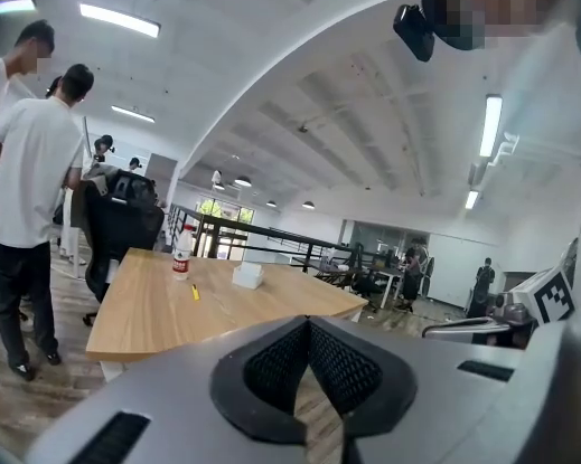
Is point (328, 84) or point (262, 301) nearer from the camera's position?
point (262, 301)

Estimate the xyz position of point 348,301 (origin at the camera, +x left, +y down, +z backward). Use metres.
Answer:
(-0.321, 0.392, -0.871)

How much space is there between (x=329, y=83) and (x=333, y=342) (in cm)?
330.2

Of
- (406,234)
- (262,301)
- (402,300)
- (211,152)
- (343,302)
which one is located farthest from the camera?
(211,152)

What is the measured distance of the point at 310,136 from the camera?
13.090ft

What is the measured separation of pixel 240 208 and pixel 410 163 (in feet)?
18.291

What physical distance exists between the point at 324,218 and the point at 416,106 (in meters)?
4.396

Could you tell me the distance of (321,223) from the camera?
5.908 meters

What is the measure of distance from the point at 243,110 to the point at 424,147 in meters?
3.489

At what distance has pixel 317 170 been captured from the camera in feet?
18.081

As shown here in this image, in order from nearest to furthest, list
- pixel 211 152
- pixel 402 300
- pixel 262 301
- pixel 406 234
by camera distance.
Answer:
1. pixel 262 301
2. pixel 402 300
3. pixel 406 234
4. pixel 211 152

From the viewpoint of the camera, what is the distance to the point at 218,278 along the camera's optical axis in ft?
2.504

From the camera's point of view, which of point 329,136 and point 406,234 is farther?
point 406,234

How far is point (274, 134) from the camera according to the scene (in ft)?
13.548

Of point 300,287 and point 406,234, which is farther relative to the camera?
point 406,234

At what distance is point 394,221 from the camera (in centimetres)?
477.7

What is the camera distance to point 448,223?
378.3cm

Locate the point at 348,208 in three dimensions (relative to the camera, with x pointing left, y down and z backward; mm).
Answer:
(-2024, -833, -5655)

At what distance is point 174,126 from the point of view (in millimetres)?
3811

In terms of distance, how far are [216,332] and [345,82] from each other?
127.77 inches

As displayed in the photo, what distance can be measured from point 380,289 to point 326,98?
365.8 centimetres

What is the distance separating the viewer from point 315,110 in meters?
3.008

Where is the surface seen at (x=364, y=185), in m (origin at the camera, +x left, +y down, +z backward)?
(-2.588, -1.687, -5.521)
